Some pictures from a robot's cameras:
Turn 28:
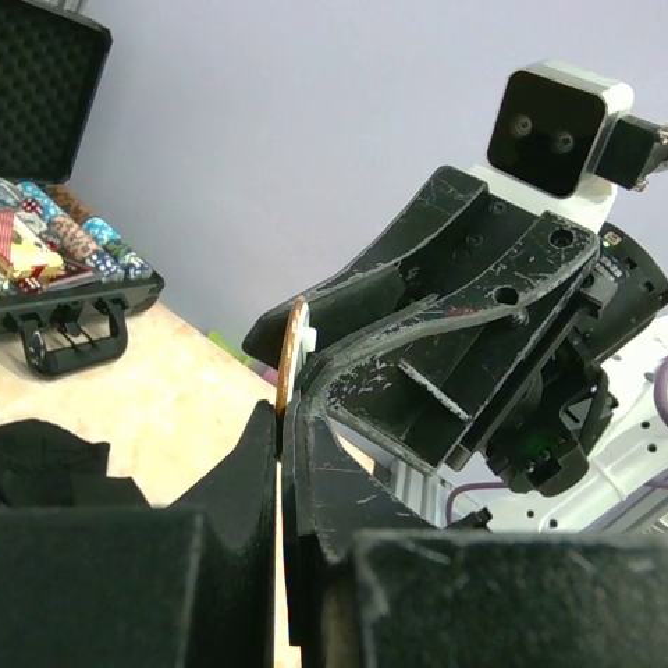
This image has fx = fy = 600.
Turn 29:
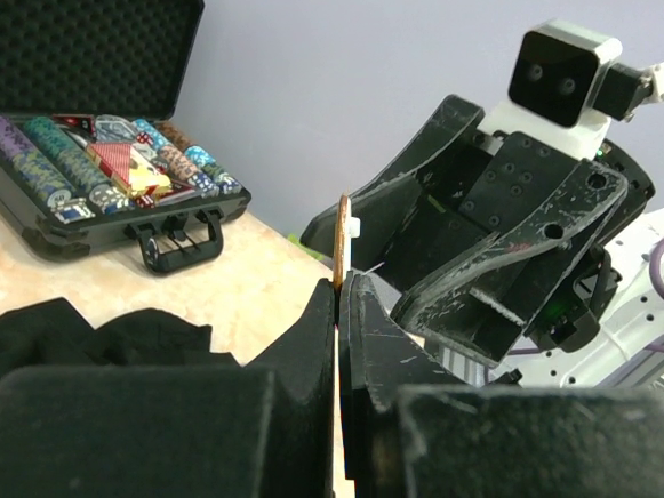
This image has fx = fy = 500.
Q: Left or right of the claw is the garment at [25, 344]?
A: left
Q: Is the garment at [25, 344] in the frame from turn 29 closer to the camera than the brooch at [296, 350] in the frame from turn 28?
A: no
